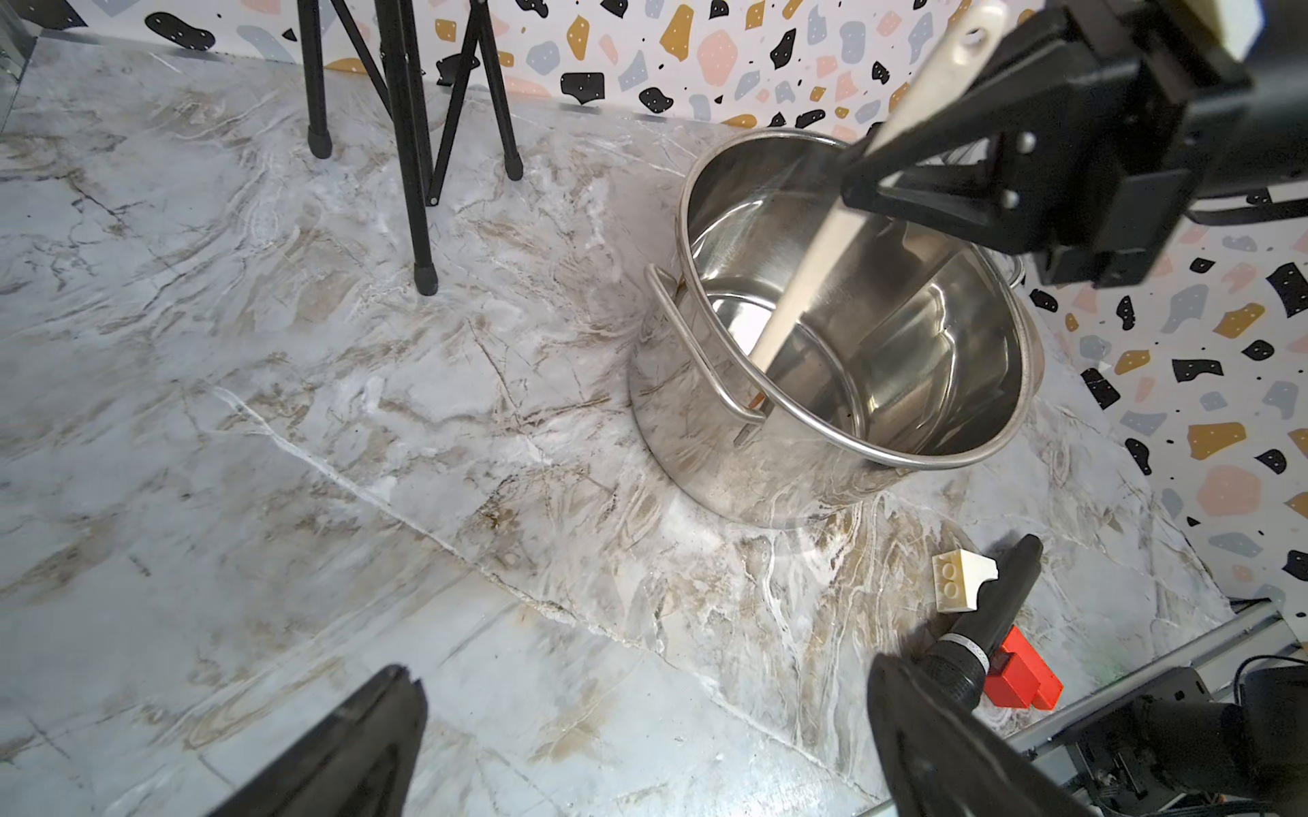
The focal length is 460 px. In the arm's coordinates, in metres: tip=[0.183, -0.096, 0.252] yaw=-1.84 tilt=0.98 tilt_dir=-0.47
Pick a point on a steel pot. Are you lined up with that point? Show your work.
Steel pot: at (896, 387)
Going straight down, the gripper lands at: (540, 683)
Gap right in the picture: about 0.300 m
Gap up in the picture: about 0.230 m
Picture right, in the arm's axes = (cos(yaw), sin(yaw)) = (cos(-1.84), sin(-1.84)) = (-0.266, -0.964)
Picture up, in the arm's axes = (-sin(yaw), cos(yaw)) = (0.964, -0.266)
Move = gap right * picture right + gap up * picture up = 0.300 * (-0.266, -0.964) + 0.230 * (0.964, -0.266) = (0.142, -0.350) m
Goal = tip + move = (0.183, -0.096) + (0.142, -0.350) = (0.325, -0.446) m
Length of the move = sqrt(0.142^2 + (-0.350)^2) = 0.378 m
Lined up (within 0.02 m)? 0.378 >= 0.02, so no
